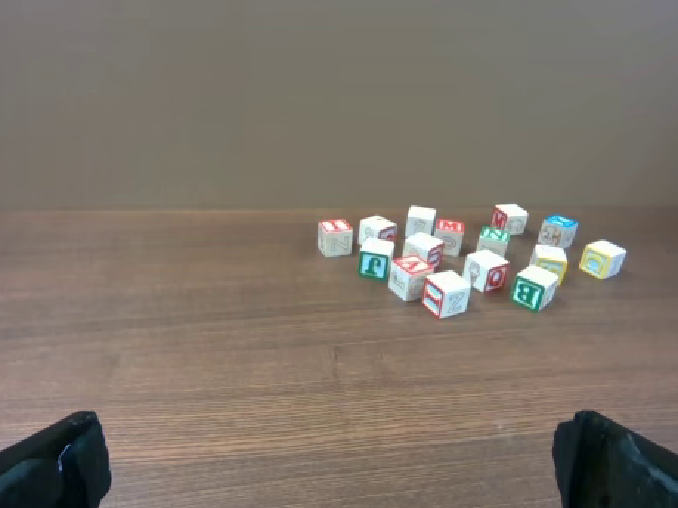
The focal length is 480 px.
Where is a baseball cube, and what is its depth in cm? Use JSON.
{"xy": [445, 285], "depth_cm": 42.4}
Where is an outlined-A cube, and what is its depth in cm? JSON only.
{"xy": [412, 268], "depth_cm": 45.0}
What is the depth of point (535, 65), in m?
0.587
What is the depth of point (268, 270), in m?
0.487
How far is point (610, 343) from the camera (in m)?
0.414
